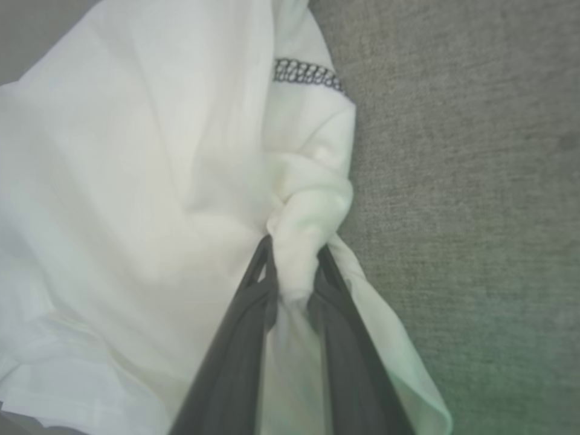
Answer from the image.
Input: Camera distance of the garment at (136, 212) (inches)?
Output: 5.5 in
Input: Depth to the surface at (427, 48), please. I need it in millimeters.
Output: 87 mm
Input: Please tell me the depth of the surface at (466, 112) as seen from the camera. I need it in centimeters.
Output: 8.2 cm
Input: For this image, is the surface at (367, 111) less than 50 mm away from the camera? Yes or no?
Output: no
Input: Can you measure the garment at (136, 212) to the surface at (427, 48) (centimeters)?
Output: 13.3 cm
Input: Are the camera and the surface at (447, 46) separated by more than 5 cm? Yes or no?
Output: yes
